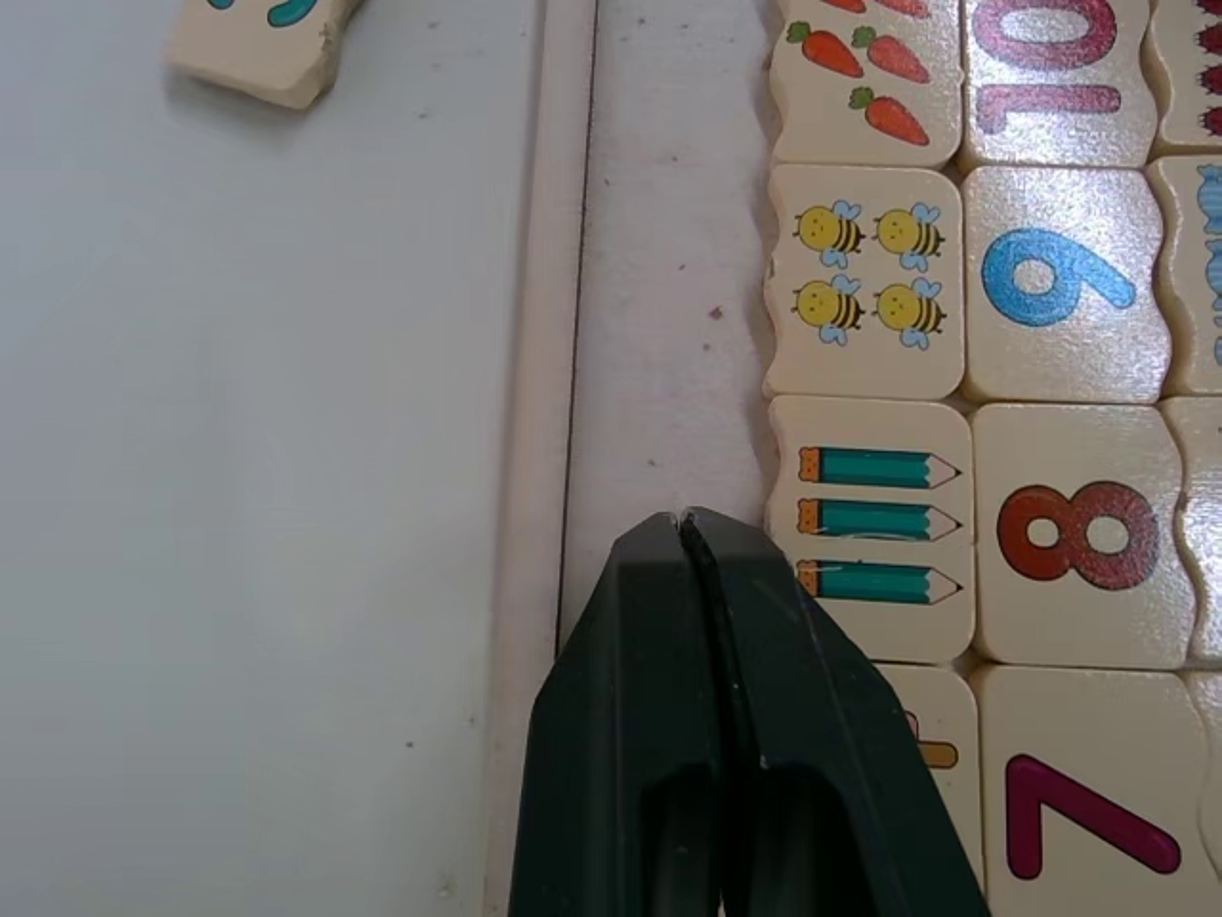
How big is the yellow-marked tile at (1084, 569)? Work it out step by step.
Physical span ≈ 3.4 cm
Endpoints: (1080, 407), (1087, 665)
Span in pixels = √((1087 − 1080)² + (665 − 407)²) = 258 px
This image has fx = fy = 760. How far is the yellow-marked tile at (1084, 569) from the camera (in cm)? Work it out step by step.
Depth = focal length × physical span ÷ span in pixels = 760 × 3.4 ÷ 258 = 10.0 cm
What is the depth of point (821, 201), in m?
0.11
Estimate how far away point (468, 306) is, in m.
0.11
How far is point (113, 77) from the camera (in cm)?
12.5
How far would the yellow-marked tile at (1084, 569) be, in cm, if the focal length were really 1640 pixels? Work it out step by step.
Depth = focal length × physical span ÷ span in pixels = 1640 × 3.4 ÷ 258 = 21.6 cm
